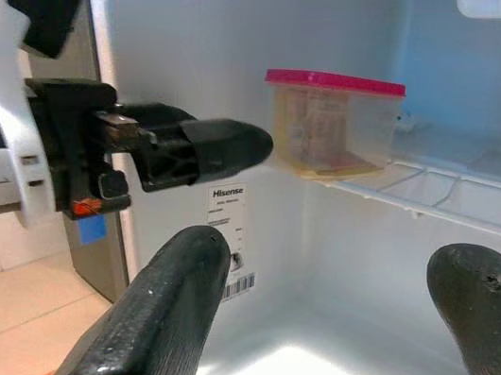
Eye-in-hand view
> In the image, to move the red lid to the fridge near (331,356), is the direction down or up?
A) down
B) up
A) down
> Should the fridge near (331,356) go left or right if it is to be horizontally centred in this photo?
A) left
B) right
A) left
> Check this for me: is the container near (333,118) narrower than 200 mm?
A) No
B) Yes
B) Yes
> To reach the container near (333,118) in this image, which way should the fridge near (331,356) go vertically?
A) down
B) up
B) up
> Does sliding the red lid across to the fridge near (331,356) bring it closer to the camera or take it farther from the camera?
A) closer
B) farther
B) farther
